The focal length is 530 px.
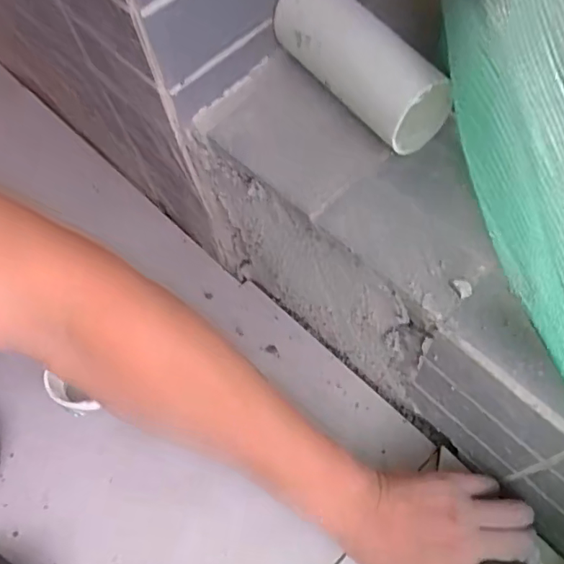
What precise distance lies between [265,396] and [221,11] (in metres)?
0.24

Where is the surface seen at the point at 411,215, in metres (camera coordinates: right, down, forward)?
(0.081, -0.041, 0.329)

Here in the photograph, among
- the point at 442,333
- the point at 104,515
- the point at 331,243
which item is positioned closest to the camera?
the point at 442,333

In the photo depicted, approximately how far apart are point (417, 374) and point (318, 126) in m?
0.18

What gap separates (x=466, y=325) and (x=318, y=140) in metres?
0.16

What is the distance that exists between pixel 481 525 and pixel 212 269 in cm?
33.9

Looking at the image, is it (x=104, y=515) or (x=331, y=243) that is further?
(x=104, y=515)

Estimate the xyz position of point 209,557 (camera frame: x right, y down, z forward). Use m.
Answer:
(-0.058, 0.219, 0.407)

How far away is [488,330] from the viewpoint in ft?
0.94

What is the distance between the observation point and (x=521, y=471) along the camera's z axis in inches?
13.21

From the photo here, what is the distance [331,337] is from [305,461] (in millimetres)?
157

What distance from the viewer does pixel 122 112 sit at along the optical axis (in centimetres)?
44.2

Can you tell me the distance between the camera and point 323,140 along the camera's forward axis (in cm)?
35.8

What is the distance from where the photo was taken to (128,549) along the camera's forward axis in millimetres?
418

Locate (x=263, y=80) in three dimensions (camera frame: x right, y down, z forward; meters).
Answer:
(-0.010, -0.137, 0.385)

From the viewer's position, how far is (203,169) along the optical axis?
404mm

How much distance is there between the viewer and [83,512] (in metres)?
0.44

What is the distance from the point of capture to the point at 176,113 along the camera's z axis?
36.2cm

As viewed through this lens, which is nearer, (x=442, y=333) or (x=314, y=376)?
(x=442, y=333)

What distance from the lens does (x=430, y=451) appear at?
429 millimetres

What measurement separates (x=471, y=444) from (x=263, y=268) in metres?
0.23

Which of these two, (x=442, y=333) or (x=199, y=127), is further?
(x=199, y=127)

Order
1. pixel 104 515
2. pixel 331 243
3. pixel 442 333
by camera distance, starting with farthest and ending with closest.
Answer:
1. pixel 104 515
2. pixel 331 243
3. pixel 442 333
